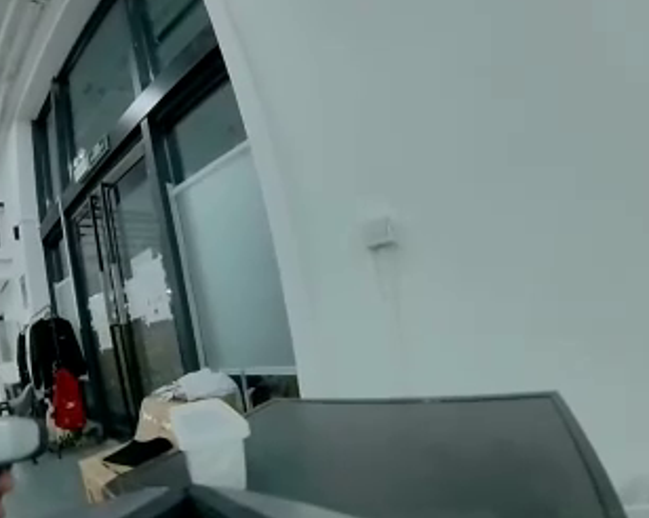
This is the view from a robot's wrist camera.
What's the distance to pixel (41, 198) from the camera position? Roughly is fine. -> The camera sees pixel (41, 198) at a depth of 3.1 m.
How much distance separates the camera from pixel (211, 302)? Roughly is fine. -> The distance from the camera to pixel (211, 302) comes out to 1.8 m.
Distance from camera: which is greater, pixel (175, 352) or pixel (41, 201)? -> Of the two, pixel (175, 352) and pixel (41, 201), the farther is pixel (41, 201).
